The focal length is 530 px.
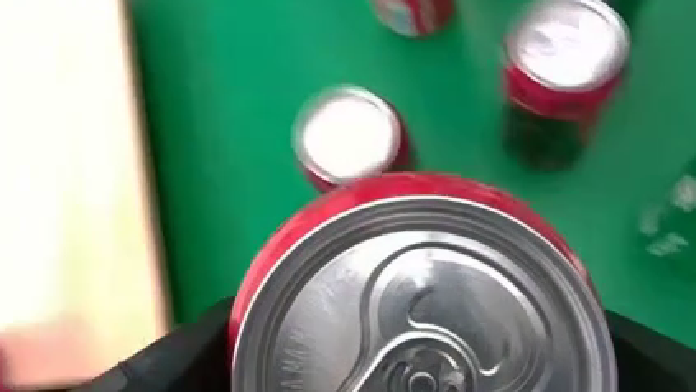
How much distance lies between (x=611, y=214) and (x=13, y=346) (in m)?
0.448

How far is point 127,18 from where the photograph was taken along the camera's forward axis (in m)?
0.470

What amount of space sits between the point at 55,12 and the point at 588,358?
21.11 inches

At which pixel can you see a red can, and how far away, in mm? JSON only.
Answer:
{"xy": [423, 359], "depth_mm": 79}

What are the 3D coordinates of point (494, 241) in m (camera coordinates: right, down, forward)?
(0.022, 0.007, 0.080)

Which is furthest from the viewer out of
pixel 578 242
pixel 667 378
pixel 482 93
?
pixel 482 93

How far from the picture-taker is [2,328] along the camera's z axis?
0.406 metres

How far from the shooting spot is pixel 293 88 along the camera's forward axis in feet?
1.493

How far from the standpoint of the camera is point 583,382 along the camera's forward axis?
7.7cm

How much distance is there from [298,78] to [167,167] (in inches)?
5.39

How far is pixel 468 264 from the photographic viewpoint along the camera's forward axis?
3.16 inches

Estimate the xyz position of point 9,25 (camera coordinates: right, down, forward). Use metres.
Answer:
(-0.306, -0.153, 0.494)

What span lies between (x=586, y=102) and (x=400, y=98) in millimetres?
173

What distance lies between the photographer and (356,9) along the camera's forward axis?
0.461 meters

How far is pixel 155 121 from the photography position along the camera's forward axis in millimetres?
482

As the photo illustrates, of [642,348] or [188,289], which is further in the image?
[188,289]

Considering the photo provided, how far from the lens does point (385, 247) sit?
82mm

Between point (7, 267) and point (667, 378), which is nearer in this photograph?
point (667, 378)
